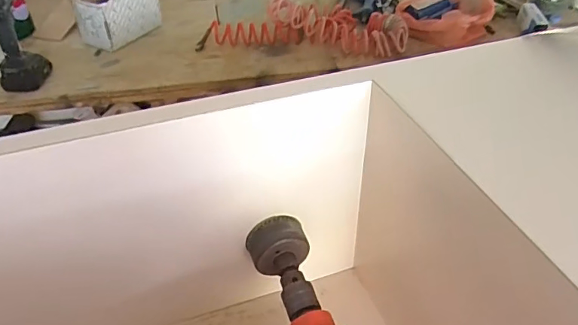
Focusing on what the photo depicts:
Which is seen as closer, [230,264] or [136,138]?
[136,138]

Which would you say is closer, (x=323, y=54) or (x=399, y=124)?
(x=399, y=124)

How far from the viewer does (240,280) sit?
0.556 metres

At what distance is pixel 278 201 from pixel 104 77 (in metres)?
0.745

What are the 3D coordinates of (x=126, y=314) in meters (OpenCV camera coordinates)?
(-0.181, 0.170, 0.532)

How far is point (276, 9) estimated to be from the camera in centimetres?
119.9

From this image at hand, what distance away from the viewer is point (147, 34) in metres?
1.262

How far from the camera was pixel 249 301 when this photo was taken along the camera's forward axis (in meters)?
0.561

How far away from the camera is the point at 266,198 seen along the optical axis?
1.779ft

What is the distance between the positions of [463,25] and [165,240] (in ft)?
3.177

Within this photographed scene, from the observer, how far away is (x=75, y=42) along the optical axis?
1.241 m

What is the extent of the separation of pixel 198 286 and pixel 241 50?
776 millimetres

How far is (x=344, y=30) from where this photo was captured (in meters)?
1.152

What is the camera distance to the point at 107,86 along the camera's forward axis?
1088mm

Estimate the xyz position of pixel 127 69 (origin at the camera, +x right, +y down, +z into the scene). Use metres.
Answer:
(-0.389, -0.225, 1.145)

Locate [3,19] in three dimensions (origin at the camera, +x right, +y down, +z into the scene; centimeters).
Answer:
(-57.5, -28.7, 95.8)

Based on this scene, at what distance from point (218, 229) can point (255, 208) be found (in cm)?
4.7

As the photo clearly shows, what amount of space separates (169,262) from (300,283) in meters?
0.162

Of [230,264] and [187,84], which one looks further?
[187,84]

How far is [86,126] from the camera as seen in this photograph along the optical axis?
15.10 inches

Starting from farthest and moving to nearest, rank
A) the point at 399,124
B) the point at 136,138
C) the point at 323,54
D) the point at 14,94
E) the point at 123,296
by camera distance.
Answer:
1. the point at 323,54
2. the point at 14,94
3. the point at 123,296
4. the point at 136,138
5. the point at 399,124

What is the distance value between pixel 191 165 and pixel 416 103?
0.245 meters

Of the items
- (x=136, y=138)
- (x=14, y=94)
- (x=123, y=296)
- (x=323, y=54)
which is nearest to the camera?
(x=136, y=138)
